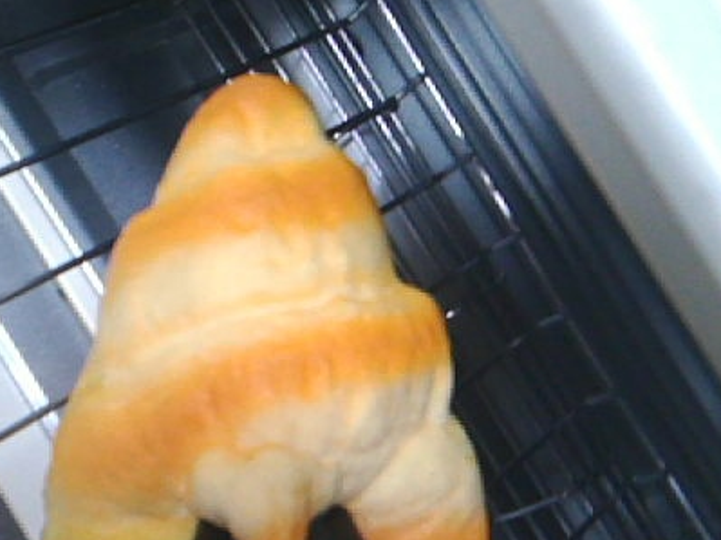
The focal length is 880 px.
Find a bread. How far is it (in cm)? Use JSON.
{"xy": [264, 385], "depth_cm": 11.5}
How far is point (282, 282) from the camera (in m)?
0.125
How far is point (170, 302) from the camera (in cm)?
12.3
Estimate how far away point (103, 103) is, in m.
0.251
